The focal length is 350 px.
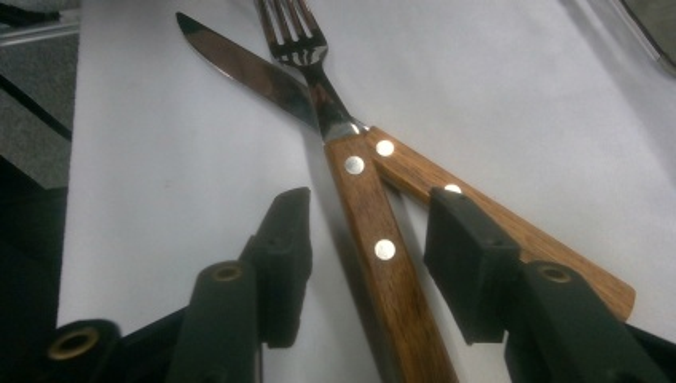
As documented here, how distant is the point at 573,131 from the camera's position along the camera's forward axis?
0.136m

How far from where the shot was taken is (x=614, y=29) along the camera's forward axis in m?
0.157

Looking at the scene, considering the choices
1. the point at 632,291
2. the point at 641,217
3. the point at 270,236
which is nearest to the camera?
the point at 270,236

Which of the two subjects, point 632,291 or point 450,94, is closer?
point 632,291

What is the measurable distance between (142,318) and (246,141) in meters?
0.068

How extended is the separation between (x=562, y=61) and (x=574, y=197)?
0.064 meters

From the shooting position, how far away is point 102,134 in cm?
13.2

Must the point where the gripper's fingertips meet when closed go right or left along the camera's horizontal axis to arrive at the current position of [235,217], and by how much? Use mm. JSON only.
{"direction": "left", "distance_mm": 44}

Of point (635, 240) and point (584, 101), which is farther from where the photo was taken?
point (584, 101)

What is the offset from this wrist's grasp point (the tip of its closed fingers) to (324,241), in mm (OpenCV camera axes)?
(-13, 10, 5)

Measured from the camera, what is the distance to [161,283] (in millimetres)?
111

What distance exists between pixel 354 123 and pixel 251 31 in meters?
0.071

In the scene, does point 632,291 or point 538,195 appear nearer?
point 632,291

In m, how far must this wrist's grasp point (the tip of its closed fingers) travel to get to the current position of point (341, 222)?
0.011

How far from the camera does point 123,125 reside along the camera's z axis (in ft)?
0.438

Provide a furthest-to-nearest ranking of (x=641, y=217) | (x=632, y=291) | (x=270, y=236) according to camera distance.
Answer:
(x=641, y=217) → (x=632, y=291) → (x=270, y=236)

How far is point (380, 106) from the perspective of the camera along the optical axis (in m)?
0.139

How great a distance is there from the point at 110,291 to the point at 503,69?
0.558 feet

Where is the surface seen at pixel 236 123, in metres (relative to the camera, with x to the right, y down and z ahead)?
(-0.039, -0.026, 0.134)

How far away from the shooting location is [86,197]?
0.122 m

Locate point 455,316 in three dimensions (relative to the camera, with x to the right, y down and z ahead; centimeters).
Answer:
(3.2, 3.4, 9.3)

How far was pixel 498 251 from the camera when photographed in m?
0.067

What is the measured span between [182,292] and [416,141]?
9.8cm

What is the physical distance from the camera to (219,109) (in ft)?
0.448

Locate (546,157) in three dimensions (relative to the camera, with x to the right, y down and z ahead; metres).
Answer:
(0.079, -0.013, 0.131)

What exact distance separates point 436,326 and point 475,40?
0.406 feet

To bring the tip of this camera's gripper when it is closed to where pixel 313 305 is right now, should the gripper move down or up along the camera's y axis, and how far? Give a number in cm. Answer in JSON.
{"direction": "down", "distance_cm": 2.9}
